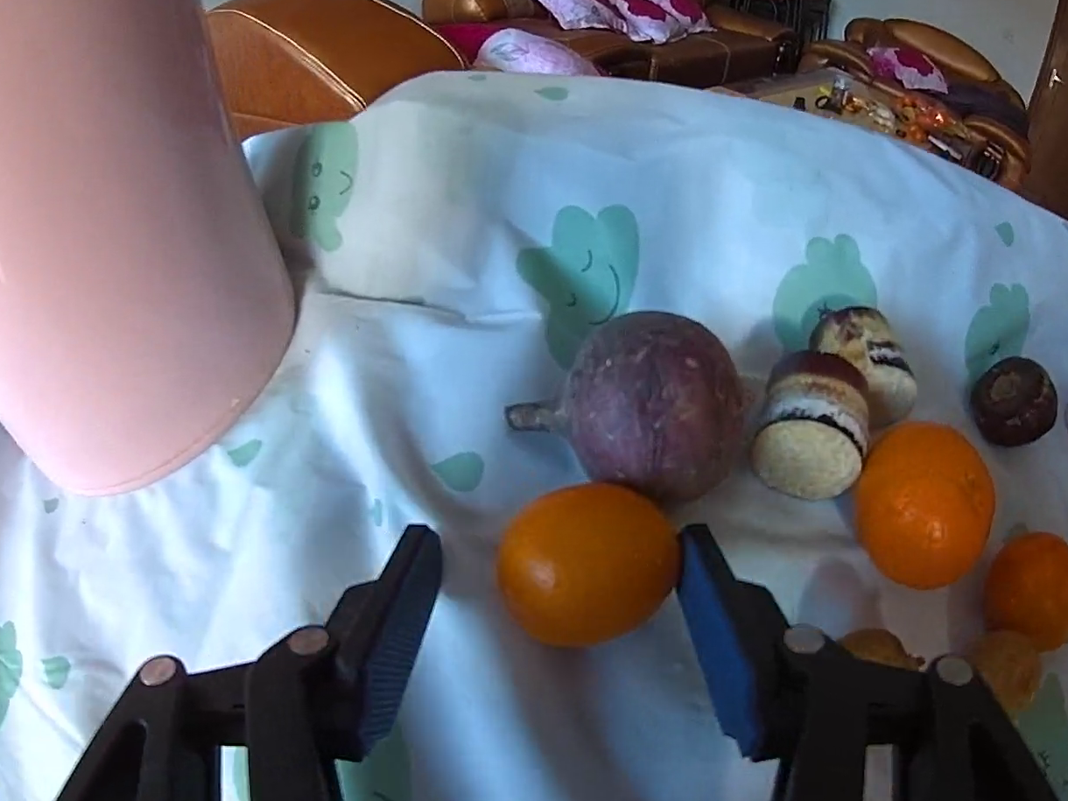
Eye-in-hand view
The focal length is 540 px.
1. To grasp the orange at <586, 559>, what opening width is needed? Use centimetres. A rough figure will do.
4 centimetres.
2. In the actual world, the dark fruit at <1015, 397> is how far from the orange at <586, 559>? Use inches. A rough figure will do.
7 inches.
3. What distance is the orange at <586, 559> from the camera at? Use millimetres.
101 millimetres.
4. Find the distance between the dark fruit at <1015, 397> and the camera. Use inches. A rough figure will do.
6 inches.
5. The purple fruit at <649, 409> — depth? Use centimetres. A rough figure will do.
12 centimetres.
